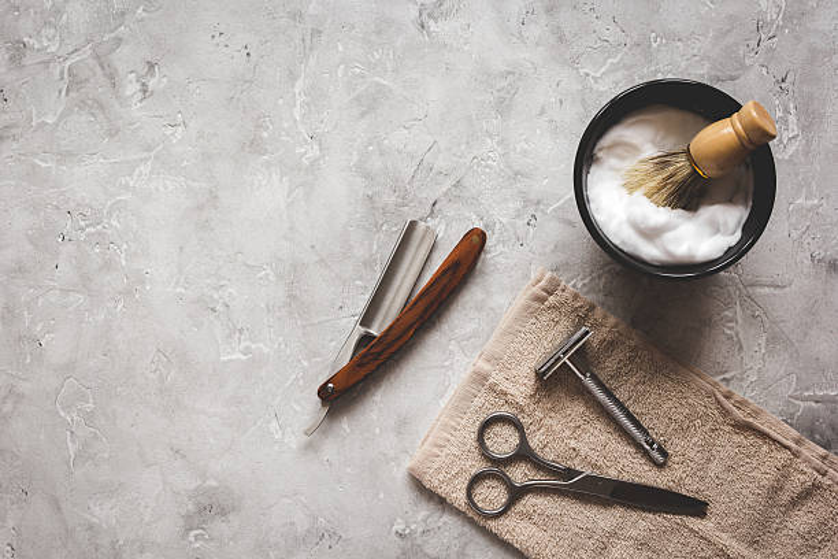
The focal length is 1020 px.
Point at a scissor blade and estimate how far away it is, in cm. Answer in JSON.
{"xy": [641, 495], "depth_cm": 63.8}
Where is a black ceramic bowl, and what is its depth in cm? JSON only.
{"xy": [707, 110], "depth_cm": 60.0}
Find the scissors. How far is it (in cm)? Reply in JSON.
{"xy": [570, 480], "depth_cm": 64.1}
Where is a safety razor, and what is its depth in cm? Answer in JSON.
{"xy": [601, 393], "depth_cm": 64.0}
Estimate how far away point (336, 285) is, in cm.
66.8
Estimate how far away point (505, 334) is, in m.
0.651
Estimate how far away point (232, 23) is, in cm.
67.6
